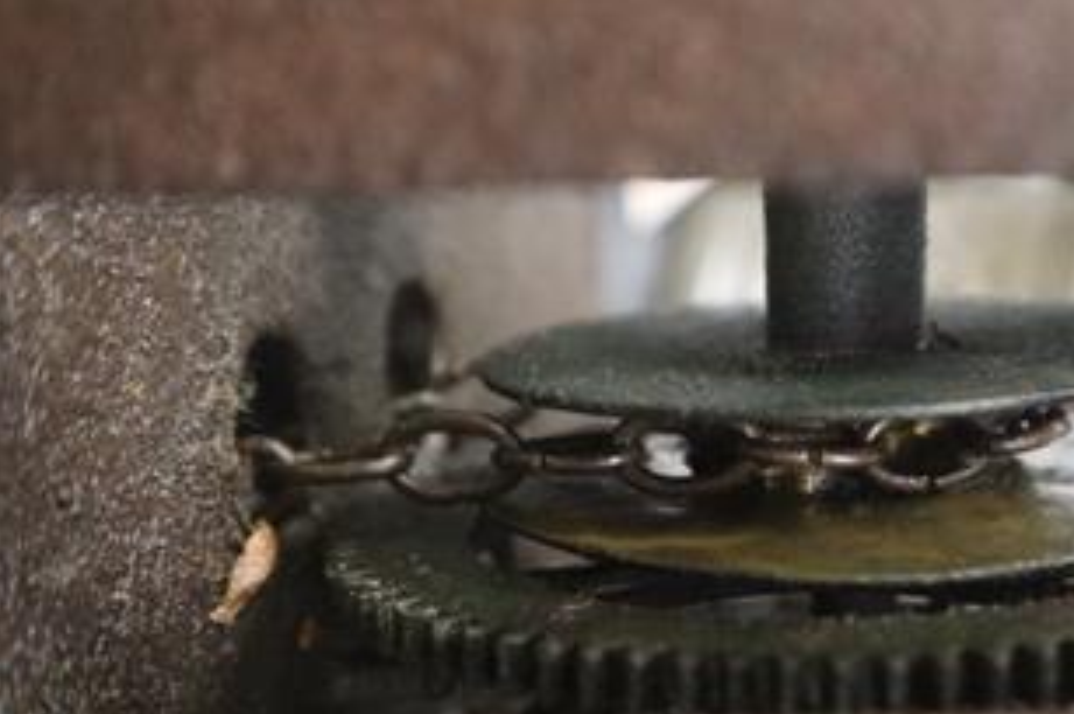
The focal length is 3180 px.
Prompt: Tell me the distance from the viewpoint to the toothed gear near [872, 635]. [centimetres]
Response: 38 cm

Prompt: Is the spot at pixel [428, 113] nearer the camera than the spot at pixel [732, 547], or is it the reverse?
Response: The spot at pixel [428, 113]

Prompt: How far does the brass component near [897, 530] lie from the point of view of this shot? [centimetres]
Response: 41 cm

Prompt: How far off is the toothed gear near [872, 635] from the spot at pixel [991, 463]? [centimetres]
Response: 6 cm

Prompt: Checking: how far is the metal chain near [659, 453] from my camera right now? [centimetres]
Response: 45 cm

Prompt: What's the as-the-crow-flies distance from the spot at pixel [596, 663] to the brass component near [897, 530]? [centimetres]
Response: 5 cm

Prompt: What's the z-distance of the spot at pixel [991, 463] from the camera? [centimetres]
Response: 43 cm

